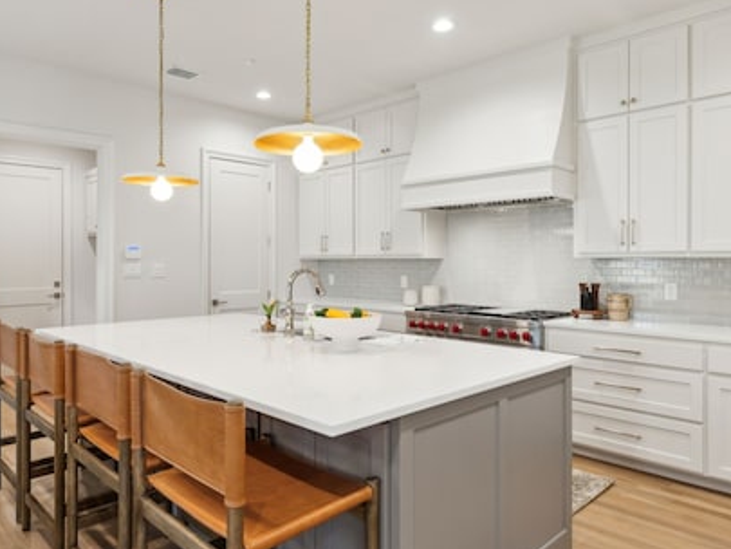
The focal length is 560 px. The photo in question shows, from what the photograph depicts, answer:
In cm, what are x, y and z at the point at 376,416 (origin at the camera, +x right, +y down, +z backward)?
(2, 36, -144)

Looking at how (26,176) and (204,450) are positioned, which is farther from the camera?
(26,176)

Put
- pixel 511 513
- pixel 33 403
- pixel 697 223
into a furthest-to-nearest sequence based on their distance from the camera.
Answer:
1. pixel 697 223
2. pixel 33 403
3. pixel 511 513

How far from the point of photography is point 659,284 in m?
3.83

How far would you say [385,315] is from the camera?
488 cm

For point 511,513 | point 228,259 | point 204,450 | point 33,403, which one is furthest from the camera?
point 228,259

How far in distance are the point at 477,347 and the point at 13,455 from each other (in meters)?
3.05

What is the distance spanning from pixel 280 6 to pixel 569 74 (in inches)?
76.8

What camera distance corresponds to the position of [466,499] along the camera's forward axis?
1.85 metres

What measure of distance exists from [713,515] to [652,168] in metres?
1.94

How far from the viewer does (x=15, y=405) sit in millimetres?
2638

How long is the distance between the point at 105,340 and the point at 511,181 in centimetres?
274

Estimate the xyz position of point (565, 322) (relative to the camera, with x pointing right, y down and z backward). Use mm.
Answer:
(1281, 303, -3722)

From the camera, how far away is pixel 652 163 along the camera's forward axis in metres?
3.54

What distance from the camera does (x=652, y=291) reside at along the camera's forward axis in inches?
152

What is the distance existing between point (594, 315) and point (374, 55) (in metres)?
2.39

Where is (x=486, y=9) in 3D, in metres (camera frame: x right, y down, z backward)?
(0.71, -1.57, -3.31)

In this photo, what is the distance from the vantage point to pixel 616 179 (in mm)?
3696

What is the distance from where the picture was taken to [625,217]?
3670 millimetres

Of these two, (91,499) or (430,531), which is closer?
(430,531)

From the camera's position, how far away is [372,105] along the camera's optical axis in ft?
16.9

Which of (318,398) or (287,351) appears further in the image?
(287,351)

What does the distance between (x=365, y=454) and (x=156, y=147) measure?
12.7 feet
